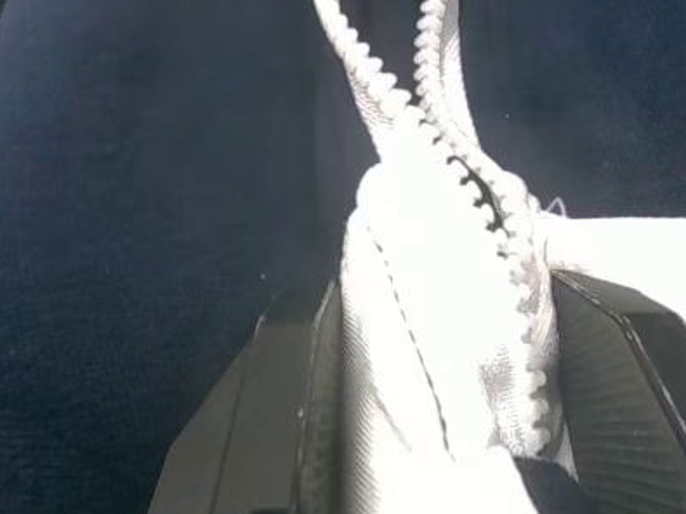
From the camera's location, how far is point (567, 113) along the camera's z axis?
0.110 m

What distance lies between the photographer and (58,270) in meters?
0.087

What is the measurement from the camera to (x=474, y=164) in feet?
0.308

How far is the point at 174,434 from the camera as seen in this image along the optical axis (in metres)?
0.085

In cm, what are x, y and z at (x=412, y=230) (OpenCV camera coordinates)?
(0.9, -0.3, 8.7)

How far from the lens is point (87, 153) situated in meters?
0.095

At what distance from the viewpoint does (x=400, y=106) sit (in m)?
0.096

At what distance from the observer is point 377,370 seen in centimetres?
8.2

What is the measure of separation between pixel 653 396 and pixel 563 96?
0.062 meters

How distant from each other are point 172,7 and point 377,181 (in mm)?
51

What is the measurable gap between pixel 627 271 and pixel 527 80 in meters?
0.039

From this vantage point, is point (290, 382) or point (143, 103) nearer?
point (290, 382)

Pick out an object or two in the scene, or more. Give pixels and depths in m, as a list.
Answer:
- zipper (403,98): 0.097 m

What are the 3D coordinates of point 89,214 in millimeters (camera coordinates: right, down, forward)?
(-34, -6, 92)

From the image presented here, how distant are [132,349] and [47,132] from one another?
0.109 ft

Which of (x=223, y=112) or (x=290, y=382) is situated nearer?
(x=290, y=382)

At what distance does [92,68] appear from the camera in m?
0.101
